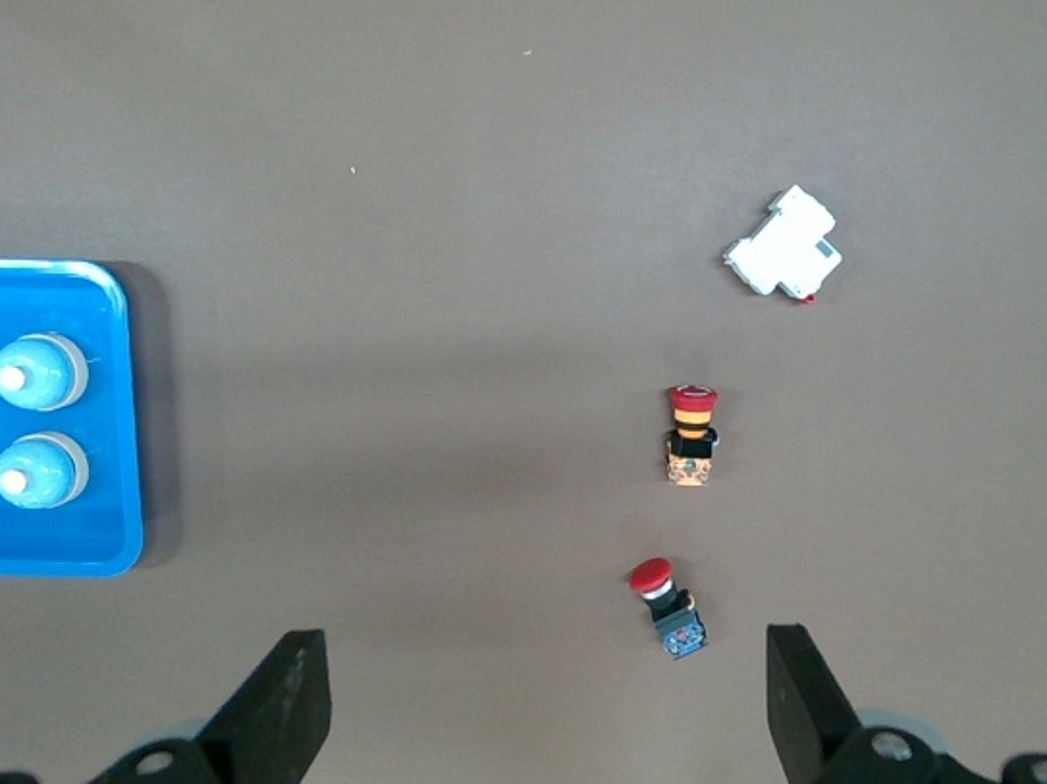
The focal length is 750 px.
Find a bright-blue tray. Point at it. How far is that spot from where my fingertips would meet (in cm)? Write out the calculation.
Where the fingertips would meet: at (547, 640), depth ~ 16.4 cm
Bright-blue tray: at (87, 538), depth ~ 64.1 cm
Ahead = object depth - fingertip depth = 64.1 - 16.4 = 47.7 cm
Right of the fingertips ~ -43.0 cm
Down from the fingertips ~ 8.7 cm
Straight-line distance = sqrt(ahead**2 + right**2 + down**2) = sqrt(47.7**2 + (-43.0)**2 + 8.7**2) = 64.8 cm
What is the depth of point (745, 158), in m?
0.591
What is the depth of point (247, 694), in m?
0.122
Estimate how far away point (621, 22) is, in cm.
57.8
